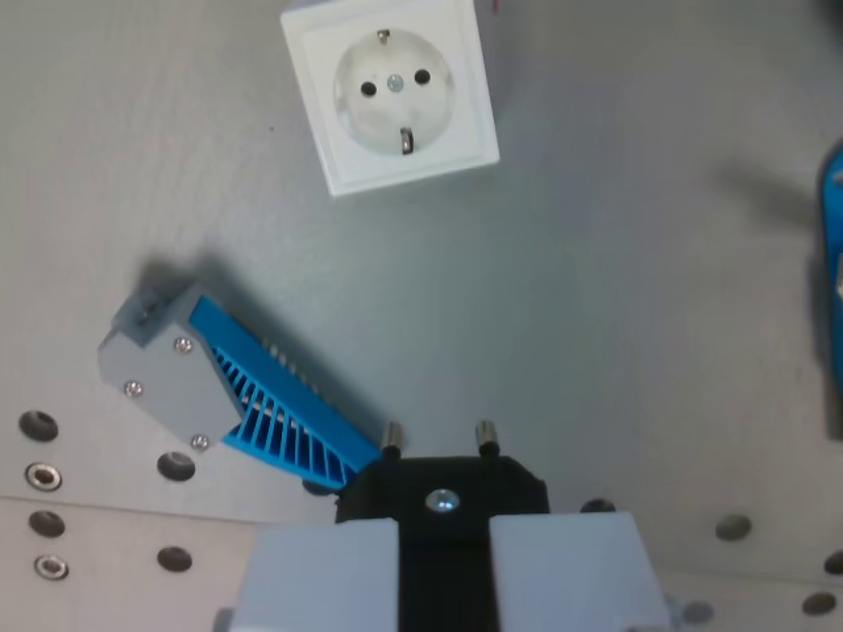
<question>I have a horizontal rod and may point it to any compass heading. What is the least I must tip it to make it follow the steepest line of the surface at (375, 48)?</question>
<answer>About 47 degrees.</answer>
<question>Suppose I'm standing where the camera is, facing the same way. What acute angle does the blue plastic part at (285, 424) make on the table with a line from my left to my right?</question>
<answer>About 50 degrees.</answer>
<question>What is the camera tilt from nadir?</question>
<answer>About 27 degrees.</answer>
